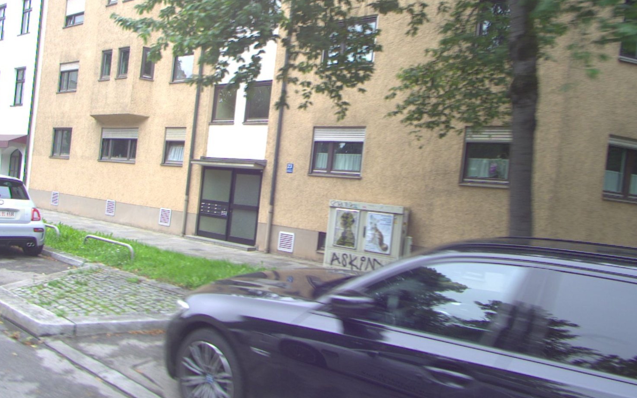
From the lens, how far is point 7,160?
20990mm

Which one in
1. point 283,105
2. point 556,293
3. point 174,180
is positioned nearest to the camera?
point 556,293

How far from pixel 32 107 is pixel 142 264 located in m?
16.3

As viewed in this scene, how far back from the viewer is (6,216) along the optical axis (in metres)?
7.35

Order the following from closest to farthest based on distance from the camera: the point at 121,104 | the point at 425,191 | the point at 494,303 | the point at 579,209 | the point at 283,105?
the point at 494,303, the point at 283,105, the point at 579,209, the point at 425,191, the point at 121,104

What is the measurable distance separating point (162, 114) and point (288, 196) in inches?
245

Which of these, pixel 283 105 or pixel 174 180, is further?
pixel 174 180

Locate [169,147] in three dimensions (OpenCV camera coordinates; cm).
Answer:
(-528, -175, 1492)

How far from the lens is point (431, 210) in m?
9.96

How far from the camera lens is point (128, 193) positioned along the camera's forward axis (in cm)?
1551

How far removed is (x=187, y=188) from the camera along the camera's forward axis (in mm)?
14025

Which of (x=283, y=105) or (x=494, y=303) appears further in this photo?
(x=283, y=105)

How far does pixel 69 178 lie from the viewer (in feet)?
57.6

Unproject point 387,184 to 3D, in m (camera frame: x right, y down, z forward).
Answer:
(1.68, -0.35, 10.52)

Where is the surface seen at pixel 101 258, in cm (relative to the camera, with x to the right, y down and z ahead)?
(-405, 106, 770)

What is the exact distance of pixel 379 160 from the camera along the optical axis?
10.7 meters

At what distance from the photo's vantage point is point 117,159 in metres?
16.1

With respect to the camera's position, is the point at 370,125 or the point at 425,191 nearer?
the point at 425,191

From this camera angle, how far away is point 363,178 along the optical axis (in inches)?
427

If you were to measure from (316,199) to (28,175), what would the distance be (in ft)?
51.2

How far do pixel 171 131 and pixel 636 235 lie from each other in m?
13.4

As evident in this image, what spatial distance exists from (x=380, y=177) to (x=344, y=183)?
0.98 meters

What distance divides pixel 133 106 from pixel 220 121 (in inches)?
148
